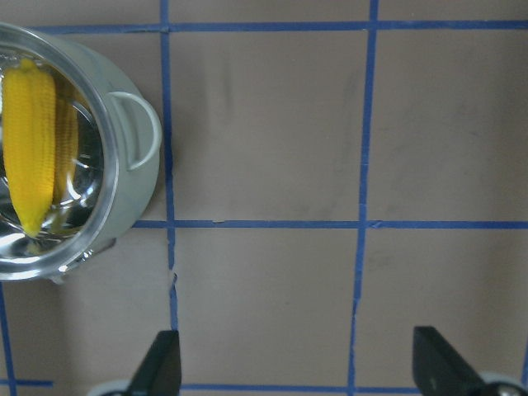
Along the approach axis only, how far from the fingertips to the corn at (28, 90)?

Approx. 0.228 m.

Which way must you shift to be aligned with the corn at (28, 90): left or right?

Easy: left.

